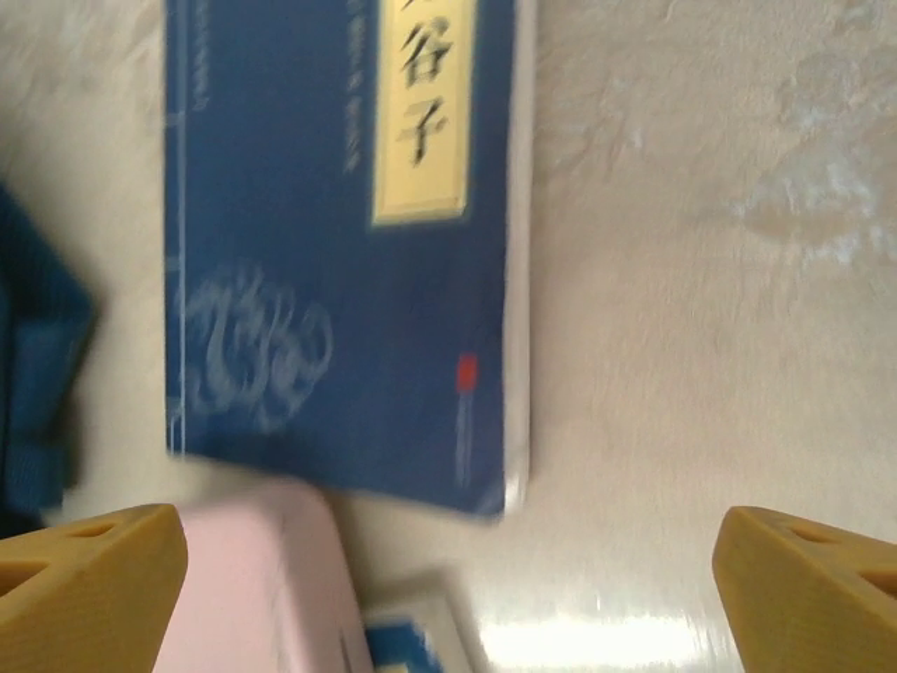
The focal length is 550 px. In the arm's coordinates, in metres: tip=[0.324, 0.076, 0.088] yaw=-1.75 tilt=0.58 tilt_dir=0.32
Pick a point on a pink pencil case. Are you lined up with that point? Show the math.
Pink pencil case: pixel (238, 589)
Where the gripper would land: (521, 473)
Gap right in the image ≈ -0.075 m
Gap up in the image ≈ -0.032 m
Image right, in the arm's axes = (cos(yaw), sin(yaw)) = (cos(-1.75), sin(-1.75)) = (-0.178, -0.984)
Image up, in the arm's axes = (-sin(yaw), cos(yaw)) = (0.984, -0.178)
Move = gap right × image right + gap up × image up = -0.075 × (-0.178, -0.984) + (-0.032) × (0.984, -0.178) = (-0.018, 0.079) m
Goal = tip + move = (0.324, 0.076) + (-0.018, 0.079) = (0.306, 0.155) m
Length of the move = √((-0.018)² + 0.079²) = 0.081 m
Lined up (within 0.02 m)? 0.081 ≥ 0.02, so no
